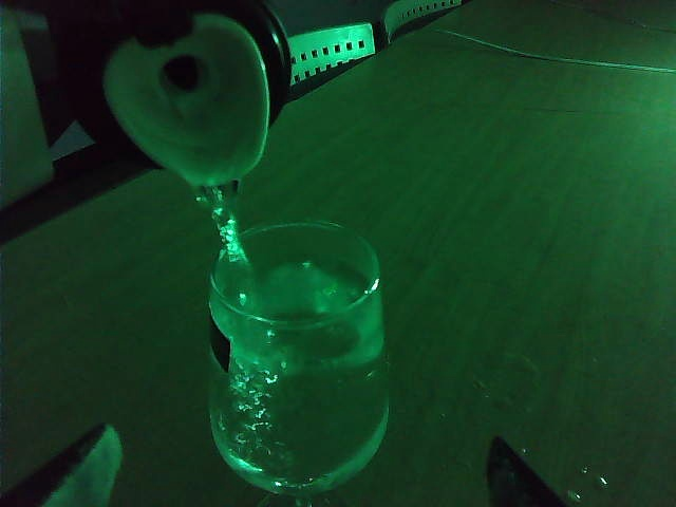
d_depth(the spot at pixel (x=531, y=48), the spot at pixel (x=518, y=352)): 30 inches.
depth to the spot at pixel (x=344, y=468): 8 inches.
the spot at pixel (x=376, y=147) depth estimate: 30 inches.
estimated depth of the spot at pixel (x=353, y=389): 7 inches.
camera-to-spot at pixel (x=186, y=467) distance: 14 inches.
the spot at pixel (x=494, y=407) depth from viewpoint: 15 inches.
